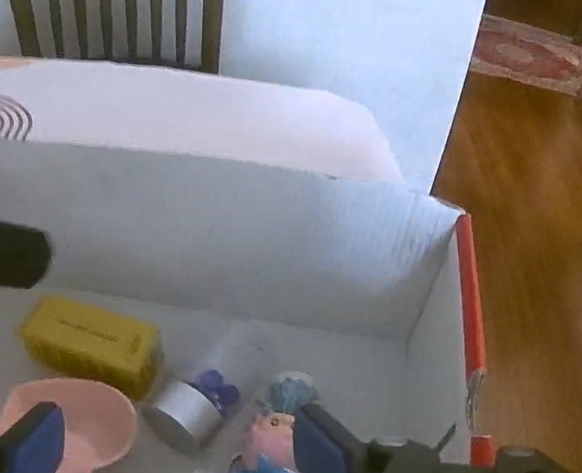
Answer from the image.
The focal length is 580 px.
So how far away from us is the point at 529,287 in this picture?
about 148.0 centimeters
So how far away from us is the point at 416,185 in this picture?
about 146.6 centimeters
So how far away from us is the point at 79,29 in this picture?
about 114.6 centimeters
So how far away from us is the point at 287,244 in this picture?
about 31.0 centimeters
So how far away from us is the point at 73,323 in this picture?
about 29.3 centimeters
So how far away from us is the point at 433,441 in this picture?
about 25.1 centimeters
